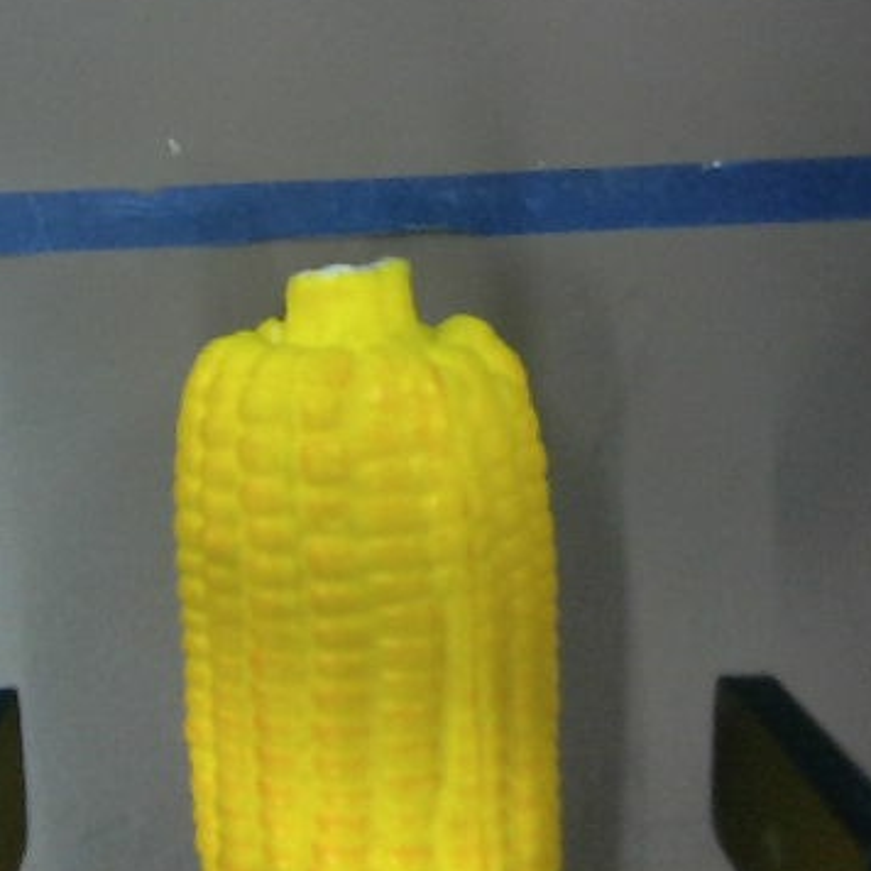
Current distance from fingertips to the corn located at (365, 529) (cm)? Approximately 3.7 centimetres
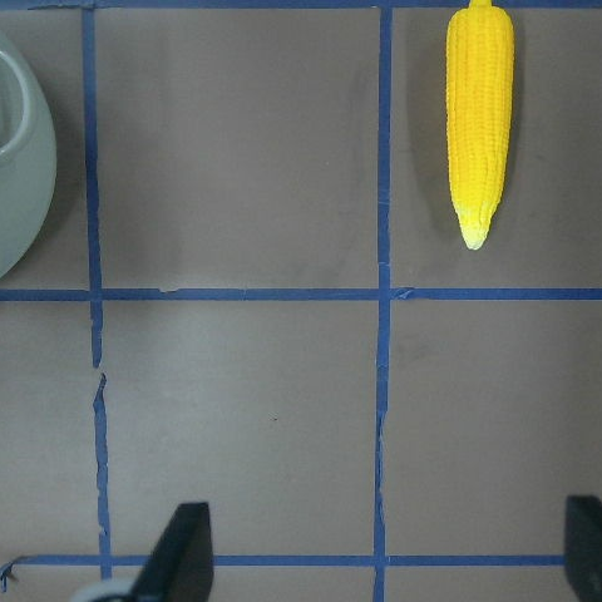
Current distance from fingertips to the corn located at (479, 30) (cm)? Approximately 38.5 centimetres
